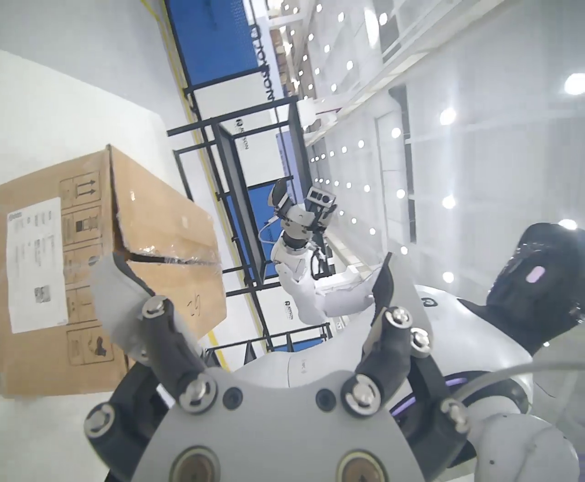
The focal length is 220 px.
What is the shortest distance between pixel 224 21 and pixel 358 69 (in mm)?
2988

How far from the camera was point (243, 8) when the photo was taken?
2288 mm

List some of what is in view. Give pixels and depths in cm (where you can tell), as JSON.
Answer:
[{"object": "box", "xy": [83, 263], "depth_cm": 20.2}, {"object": "white paper label", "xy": [34, 264]}]

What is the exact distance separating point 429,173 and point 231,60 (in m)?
3.891

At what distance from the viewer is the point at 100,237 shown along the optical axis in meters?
0.205

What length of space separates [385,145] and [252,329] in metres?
4.621

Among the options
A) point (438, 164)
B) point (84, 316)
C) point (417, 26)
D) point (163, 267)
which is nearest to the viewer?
point (84, 316)

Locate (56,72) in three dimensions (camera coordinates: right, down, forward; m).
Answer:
(-0.362, -0.280, 0.310)

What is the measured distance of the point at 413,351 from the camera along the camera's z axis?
7.3 cm

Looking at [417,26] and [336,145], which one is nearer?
[417,26]

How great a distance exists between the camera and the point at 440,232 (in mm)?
4219

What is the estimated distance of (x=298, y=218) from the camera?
450 mm

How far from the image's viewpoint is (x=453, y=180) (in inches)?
146.26

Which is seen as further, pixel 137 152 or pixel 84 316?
pixel 137 152

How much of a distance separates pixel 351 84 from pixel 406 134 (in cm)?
160.7

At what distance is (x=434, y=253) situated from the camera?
14.636 feet

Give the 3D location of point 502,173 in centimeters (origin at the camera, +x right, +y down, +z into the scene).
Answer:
(325.5, -104.7, 297.1)

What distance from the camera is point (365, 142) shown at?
5.155 m
